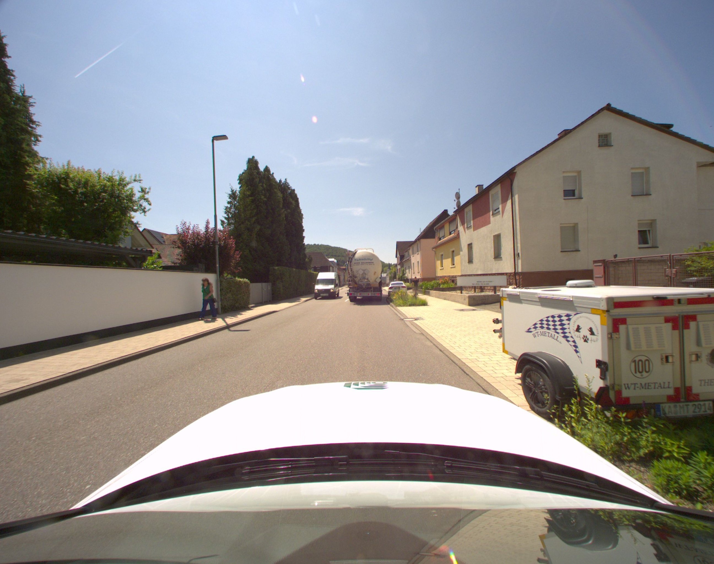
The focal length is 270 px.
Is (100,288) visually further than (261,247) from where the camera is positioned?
No

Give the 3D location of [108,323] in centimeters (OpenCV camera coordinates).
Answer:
(-684, 114, 719)

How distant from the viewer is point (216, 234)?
12.4 meters

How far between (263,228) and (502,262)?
61.9 ft

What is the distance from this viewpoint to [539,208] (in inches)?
554

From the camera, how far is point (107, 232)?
11849 mm

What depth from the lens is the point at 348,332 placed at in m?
8.05

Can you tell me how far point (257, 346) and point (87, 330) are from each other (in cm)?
431

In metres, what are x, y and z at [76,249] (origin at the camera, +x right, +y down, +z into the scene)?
(-7.72, -0.83, 7.23)

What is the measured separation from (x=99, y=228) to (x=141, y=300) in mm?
6242

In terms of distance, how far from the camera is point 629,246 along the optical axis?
14.0m

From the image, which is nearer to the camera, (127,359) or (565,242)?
(127,359)

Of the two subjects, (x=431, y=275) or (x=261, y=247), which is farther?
(x=431, y=275)

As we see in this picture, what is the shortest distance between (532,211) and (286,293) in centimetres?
1860

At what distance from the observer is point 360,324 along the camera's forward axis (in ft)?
31.3

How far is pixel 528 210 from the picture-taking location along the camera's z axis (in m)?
14.1

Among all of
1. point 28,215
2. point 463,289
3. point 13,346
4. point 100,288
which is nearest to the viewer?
point 13,346

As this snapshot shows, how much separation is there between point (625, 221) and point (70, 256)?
24.6m

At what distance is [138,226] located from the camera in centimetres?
1286

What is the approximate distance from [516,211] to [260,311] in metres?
14.5

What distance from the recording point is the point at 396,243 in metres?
64.6

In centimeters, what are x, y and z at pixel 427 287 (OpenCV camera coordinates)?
(612, 63, 2497)

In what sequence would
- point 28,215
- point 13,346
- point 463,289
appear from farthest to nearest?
point 463,289 → point 28,215 → point 13,346
